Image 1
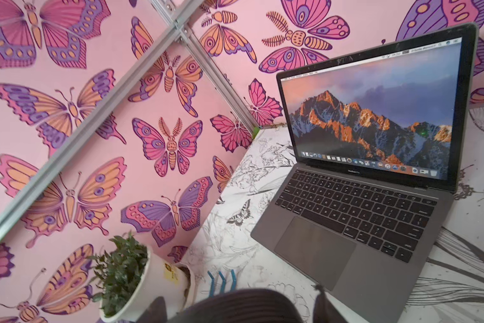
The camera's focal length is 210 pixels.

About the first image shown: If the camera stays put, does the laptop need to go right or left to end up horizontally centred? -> Left
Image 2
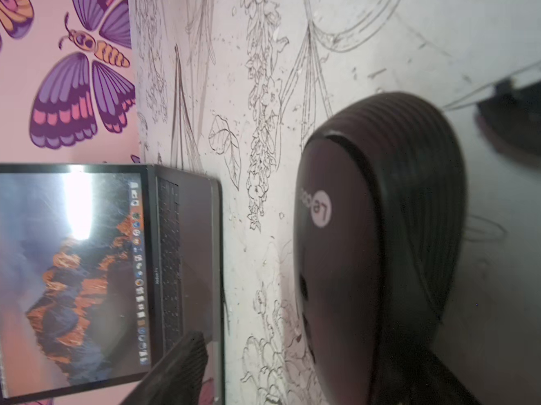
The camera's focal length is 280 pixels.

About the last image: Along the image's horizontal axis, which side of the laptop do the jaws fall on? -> Right
